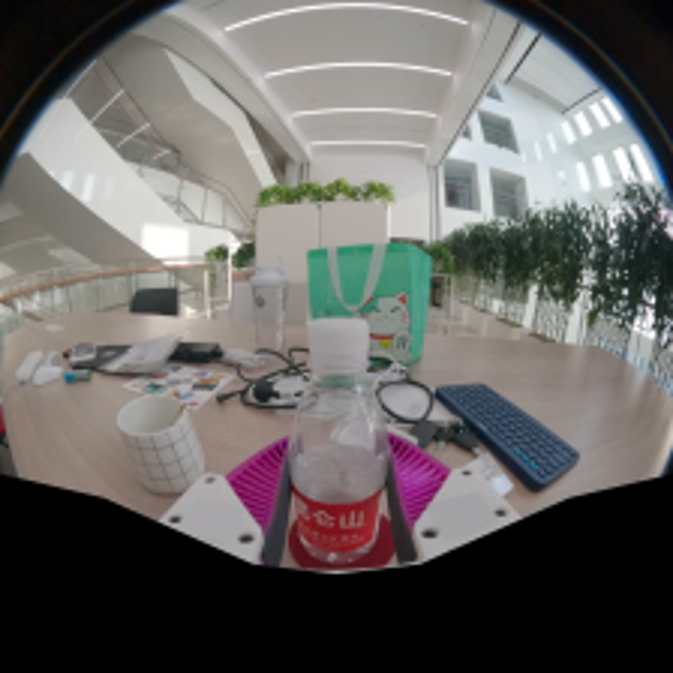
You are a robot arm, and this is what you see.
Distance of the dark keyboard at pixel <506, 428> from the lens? 293 mm
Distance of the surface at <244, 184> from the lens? 5319 mm
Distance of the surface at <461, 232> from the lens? 3971 mm
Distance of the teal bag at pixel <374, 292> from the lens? 510 mm
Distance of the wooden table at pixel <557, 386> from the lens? 426 mm
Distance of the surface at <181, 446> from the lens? 190 mm
